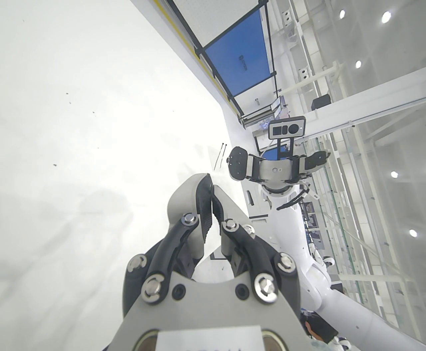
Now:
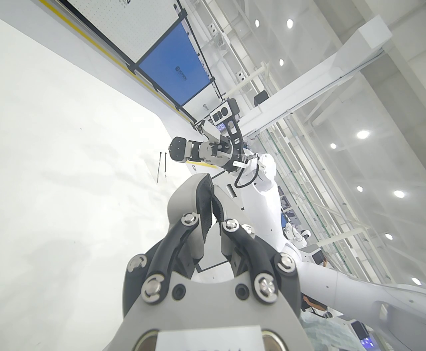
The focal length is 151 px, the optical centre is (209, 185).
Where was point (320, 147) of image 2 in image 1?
[376, 172]
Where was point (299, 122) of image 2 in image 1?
[359, 138]
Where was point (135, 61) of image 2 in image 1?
[203, 45]
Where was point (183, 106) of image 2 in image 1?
[235, 97]
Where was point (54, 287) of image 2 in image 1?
[149, 235]
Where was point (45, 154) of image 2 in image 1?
[151, 129]
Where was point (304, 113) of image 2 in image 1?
[369, 129]
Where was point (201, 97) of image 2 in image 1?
[255, 91]
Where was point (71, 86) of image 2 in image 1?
[169, 71]
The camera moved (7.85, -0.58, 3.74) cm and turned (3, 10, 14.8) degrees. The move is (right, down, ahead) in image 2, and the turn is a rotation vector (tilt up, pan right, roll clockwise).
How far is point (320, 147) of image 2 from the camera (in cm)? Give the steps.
Same point in image 1: (376, 172)
Lens distortion: too large to triangulate
Depth by eye ≈ 398.1 cm
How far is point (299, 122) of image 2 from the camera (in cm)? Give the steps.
Same point in image 1: (359, 138)
Lens distortion: small
Without the rotation = (359, 138) rotated by (-3, -10, -14.8) degrees = (299, 124)
Parallax in y = 124 − 122 = 2 px, too small to triangulate
Depth by eye ≈ 399.1 cm
